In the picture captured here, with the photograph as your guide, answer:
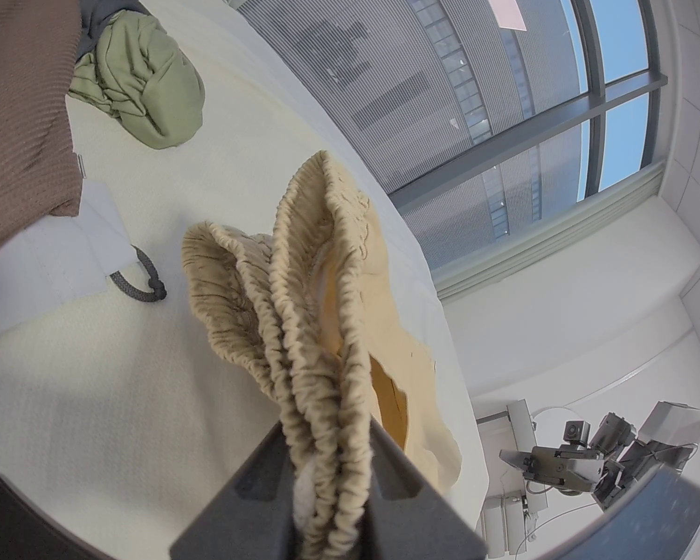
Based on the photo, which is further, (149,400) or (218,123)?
(218,123)

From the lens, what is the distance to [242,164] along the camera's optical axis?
211 mm

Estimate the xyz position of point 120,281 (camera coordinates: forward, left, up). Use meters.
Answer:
(0.083, 0.107, 0.000)

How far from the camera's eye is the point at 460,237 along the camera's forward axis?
1743 mm

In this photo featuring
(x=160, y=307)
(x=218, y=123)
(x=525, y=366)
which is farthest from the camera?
(x=525, y=366)

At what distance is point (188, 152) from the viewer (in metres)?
0.154

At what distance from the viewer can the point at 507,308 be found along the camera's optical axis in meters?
1.907

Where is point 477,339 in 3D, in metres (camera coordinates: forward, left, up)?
(1.968, -1.120, -0.505)

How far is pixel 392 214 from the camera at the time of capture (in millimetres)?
1106

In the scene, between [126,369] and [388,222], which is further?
[388,222]

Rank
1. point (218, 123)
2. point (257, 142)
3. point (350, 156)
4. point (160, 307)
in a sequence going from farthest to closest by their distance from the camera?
1. point (350, 156)
2. point (257, 142)
3. point (218, 123)
4. point (160, 307)

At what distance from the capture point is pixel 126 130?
0.351ft

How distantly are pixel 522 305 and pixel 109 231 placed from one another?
239.6 cm

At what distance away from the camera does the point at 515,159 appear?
1272 millimetres

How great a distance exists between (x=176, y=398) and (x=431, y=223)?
5.570 ft

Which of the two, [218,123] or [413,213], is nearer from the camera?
[218,123]

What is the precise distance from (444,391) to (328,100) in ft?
4.118

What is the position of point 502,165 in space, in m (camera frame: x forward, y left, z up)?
(1.301, -0.952, 0.703)

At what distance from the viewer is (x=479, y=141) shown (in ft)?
4.165

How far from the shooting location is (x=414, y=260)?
39.80 inches

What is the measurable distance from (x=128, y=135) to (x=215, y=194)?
7.9 cm

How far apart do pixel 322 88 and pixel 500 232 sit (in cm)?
163.3

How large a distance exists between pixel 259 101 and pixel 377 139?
1.070 m
